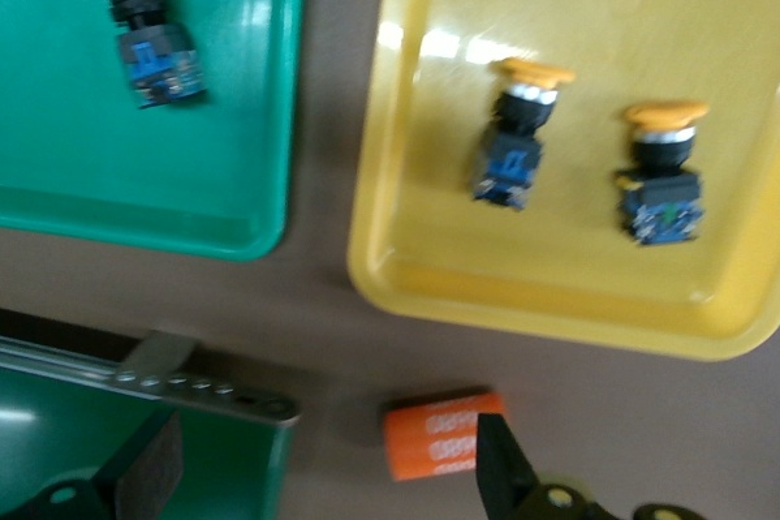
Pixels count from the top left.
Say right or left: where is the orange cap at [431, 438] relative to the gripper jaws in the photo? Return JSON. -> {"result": "right"}
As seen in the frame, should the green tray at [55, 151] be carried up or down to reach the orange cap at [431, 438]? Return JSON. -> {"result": "down"}
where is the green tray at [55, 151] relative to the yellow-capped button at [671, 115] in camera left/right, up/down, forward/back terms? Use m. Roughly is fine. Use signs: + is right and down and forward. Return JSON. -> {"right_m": -0.37, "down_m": 0.01, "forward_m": 0.04}
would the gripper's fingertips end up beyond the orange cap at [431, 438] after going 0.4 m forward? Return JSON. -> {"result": true}
